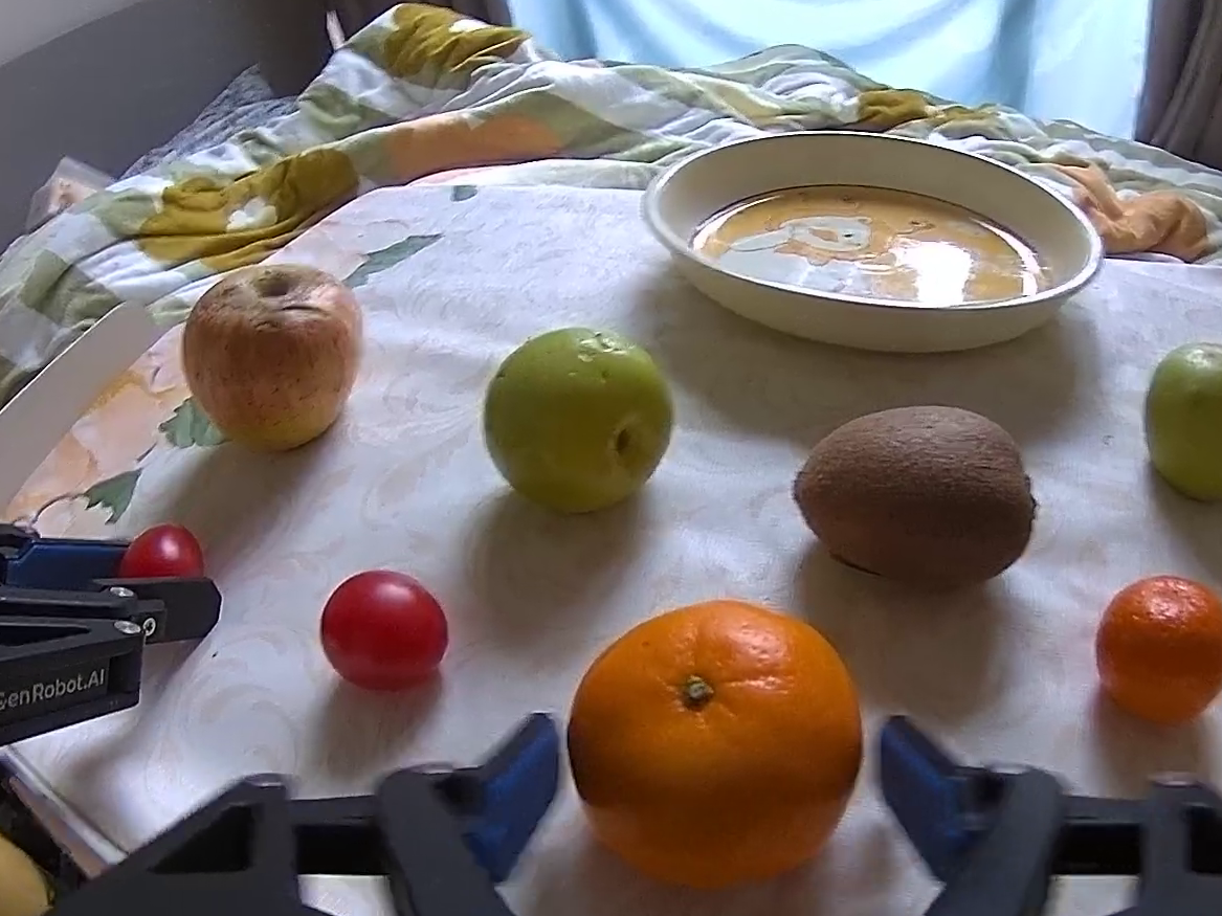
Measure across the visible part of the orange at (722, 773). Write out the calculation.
Real size ≈ 5.3 cm
Endpoints: (687, 607), (745, 882)
Apparent size = sqrt((745 - 687)^2 + (882 - 607)^2) = 281 px
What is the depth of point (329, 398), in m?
0.244
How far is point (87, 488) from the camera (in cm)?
25.1
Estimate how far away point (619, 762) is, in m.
0.133
